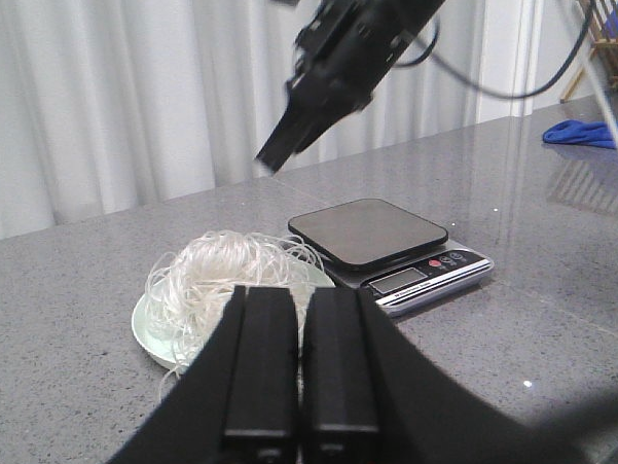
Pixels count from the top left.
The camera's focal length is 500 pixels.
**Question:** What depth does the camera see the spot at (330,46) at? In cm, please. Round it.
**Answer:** I'd say 37 cm.

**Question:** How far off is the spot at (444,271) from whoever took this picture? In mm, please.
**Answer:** I'd estimate 494 mm.

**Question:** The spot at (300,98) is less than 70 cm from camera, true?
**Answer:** Yes

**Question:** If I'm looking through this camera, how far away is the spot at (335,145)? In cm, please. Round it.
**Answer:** Estimated at 96 cm.

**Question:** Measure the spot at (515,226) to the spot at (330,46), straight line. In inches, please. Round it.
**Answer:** Roughly 15 in.

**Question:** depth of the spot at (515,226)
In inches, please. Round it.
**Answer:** Approximately 25 in.

